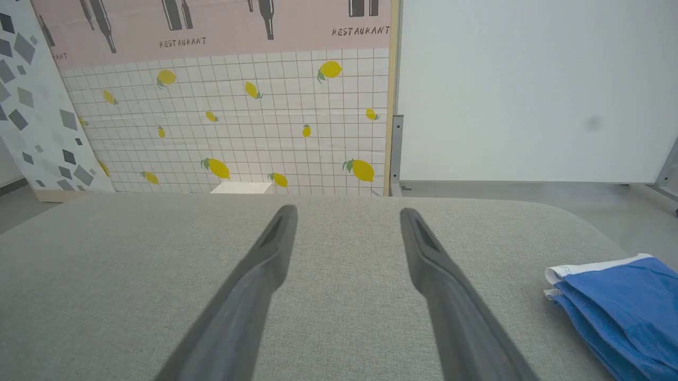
1. Distance between the garment located at column 620, row 307 and the spot at pixel column 587, row 65 please
[cm] Number only.
102.9
2. Which one is closer to the lens, the garment located at column 620, row 307 or the spot at pixel column 580, row 166, in this image?
garment located at column 620, row 307
3. am i right that the spot at pixel column 444, row 126 is further from camera than the spot at pixel column 238, row 319
(yes/no)
Yes.
4. Checking: how far is the spot at pixel column 587, row 65 from my camera right now (cm)? Number only.
86.2
5. Work out how far the spot at pixel column 238, row 319 is from the spot at pixel column 617, row 313. [cm] Number only.
30.9
